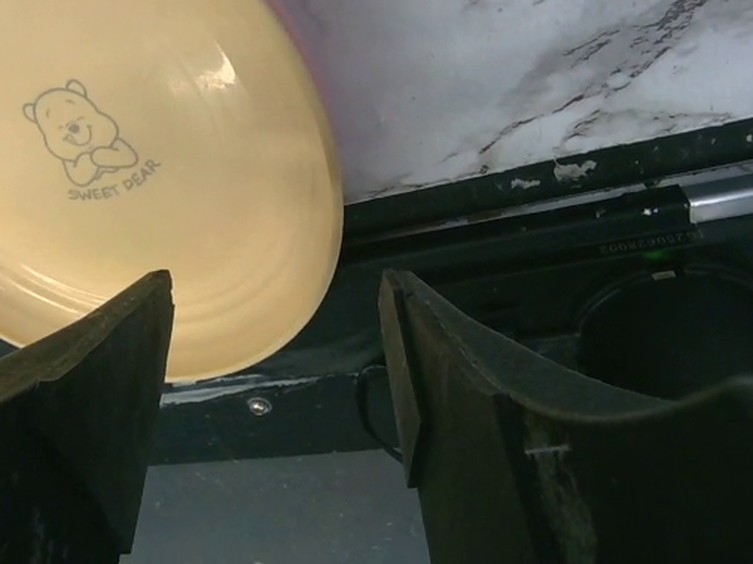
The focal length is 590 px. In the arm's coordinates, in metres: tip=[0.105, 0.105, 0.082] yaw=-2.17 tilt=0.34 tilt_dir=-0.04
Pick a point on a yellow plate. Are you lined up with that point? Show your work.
Yellow plate: pixel (70, 106)
Spot straight below the gripper: (308, 200)
Error right in the picture ≈ -0.084 m
Error up in the picture ≈ 0.020 m
Picture right, in the arm's axes = (cos(yaw), sin(yaw)) = (cos(-2.17), sin(-2.17)) = (-0.564, -0.826)
Picture up, in the arm's axes = (-sin(yaw), cos(yaw)) = (0.826, -0.564)
Move = error right · picture right + error up · picture up = -0.084 · (-0.564, -0.826) + 0.020 · (0.826, -0.564) = (0.064, 0.058) m
Target = tip + move = (0.105, 0.105) + (0.064, 0.058) = (0.169, 0.163) m
Length of the move = √(0.064² + 0.058²) = 0.086 m
Lined up (within 0.02 m)? 0.086 ≥ 0.02, so no
